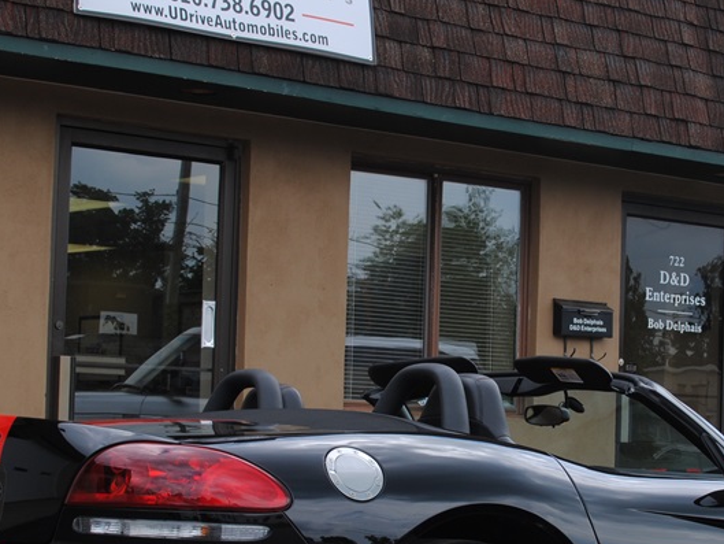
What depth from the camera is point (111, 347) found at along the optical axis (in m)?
8.20

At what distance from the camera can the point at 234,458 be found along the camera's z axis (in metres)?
3.72

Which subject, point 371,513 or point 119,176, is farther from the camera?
point 119,176

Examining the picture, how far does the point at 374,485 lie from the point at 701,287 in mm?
7252

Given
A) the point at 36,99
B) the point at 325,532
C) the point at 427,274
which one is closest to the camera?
the point at 325,532

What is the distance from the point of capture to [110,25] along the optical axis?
7.55 m

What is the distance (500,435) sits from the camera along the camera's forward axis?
14.9ft

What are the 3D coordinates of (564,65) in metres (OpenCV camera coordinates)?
(1.20, -1.22, 9.19)

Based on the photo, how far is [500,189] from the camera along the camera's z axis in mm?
9843

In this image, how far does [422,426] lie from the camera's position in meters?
4.31

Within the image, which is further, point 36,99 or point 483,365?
point 483,365

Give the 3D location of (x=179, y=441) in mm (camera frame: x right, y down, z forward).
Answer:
(-442, 413, 3778)

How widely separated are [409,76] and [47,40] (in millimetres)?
2079

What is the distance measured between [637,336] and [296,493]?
694cm

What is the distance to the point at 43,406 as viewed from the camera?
7899 mm

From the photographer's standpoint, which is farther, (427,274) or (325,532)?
(427,274)

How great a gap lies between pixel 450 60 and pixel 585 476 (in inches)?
184

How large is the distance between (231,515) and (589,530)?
112 centimetres

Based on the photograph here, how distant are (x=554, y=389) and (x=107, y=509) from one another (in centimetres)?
192

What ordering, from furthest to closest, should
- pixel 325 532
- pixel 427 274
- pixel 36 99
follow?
pixel 427 274 > pixel 36 99 > pixel 325 532

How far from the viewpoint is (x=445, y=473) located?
3995mm

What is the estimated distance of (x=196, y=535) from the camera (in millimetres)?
3610

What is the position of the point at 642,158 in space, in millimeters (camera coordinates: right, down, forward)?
(1777, -720, 9813)
